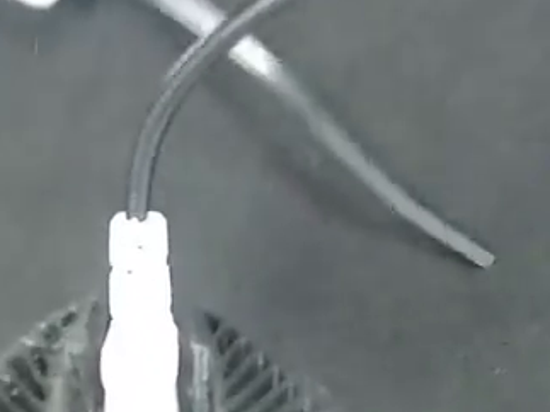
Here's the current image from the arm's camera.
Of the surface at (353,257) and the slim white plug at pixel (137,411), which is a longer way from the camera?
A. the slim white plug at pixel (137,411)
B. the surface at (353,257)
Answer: B
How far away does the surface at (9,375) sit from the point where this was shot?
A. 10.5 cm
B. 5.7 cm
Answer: A
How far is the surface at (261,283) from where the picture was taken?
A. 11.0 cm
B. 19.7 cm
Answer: B
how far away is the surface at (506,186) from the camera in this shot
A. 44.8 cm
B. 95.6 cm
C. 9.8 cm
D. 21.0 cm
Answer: D
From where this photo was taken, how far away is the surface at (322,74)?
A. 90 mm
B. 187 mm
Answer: B
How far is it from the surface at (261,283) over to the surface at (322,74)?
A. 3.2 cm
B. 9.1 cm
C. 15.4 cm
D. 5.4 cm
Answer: D
